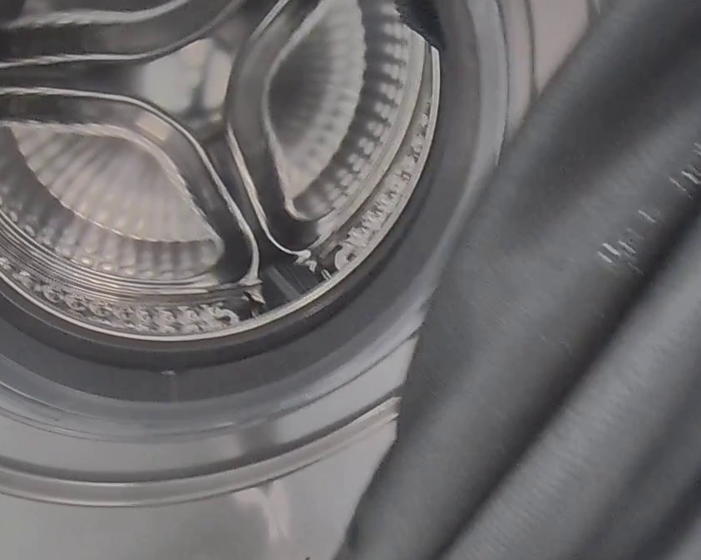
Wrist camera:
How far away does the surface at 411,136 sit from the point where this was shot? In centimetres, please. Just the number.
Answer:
53.1
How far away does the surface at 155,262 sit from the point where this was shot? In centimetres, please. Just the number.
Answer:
52.3
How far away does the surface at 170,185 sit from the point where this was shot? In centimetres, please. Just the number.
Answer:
49.2
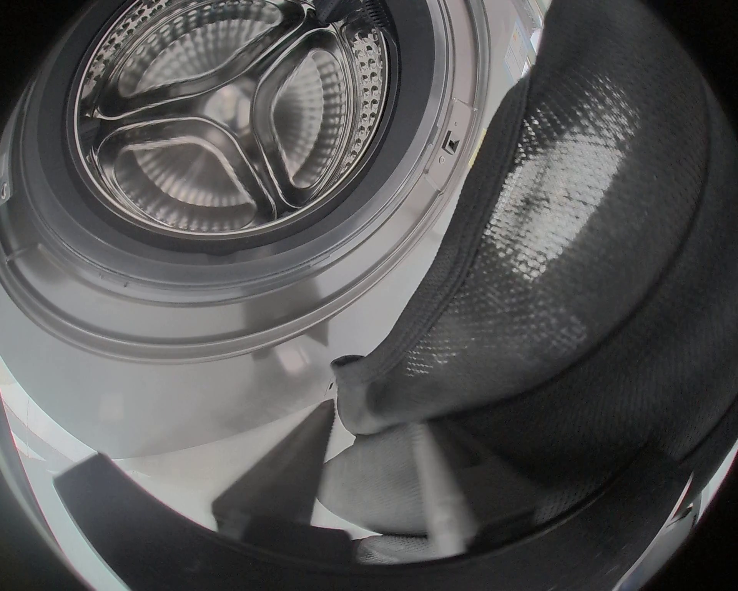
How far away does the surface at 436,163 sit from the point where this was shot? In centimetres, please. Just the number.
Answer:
18.4
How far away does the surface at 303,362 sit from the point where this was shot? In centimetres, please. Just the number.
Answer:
24.1
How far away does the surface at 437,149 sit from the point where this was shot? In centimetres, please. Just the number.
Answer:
17.3
